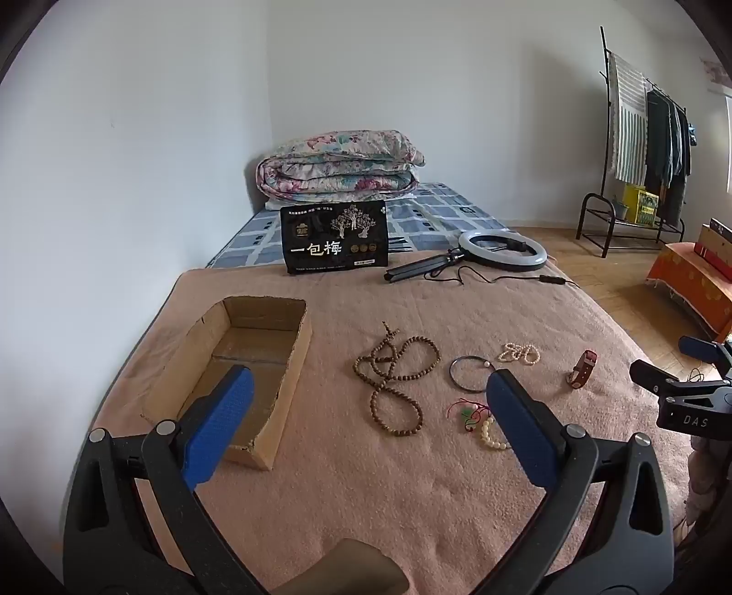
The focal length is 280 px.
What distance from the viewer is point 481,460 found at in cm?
25.0

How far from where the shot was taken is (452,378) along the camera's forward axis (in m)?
0.36

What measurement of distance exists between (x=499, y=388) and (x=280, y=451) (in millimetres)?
277

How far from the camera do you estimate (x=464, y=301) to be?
20.31 inches

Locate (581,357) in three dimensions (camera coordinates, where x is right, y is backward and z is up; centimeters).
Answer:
(32.3, -32.4, -10.4)

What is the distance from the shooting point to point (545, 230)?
178.1cm

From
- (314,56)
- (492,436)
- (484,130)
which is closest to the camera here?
(492,436)

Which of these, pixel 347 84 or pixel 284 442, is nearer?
pixel 284 442

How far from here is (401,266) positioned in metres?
0.60

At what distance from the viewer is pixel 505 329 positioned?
0.44 metres

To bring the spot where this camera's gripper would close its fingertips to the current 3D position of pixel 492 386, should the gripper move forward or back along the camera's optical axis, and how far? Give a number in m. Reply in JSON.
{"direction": "back", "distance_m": 0.031}

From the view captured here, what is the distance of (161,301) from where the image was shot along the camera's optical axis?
1.734ft

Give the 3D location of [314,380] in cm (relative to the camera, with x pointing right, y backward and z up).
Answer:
(-7.1, -36.9, -12.6)

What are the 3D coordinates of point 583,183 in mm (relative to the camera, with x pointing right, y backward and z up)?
(1733, -1648, 838)

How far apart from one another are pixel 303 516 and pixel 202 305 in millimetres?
473

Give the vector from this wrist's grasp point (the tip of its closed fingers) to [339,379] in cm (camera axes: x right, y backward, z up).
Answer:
(-3.8, -24.0, -8.9)

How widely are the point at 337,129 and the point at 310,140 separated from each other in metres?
0.48

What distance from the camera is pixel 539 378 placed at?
337 millimetres

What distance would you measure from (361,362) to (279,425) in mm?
155

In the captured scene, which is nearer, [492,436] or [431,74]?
[492,436]

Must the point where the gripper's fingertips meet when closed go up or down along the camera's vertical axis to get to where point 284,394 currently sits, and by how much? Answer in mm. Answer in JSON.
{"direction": "down", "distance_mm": 86}

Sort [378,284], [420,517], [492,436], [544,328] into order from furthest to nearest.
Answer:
[378,284] > [544,328] > [492,436] > [420,517]

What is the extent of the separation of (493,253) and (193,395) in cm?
67.2

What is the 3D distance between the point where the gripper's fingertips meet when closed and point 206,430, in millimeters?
79

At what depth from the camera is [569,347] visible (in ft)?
1.24

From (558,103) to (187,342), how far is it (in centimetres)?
238.2

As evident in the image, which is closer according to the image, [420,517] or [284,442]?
[420,517]
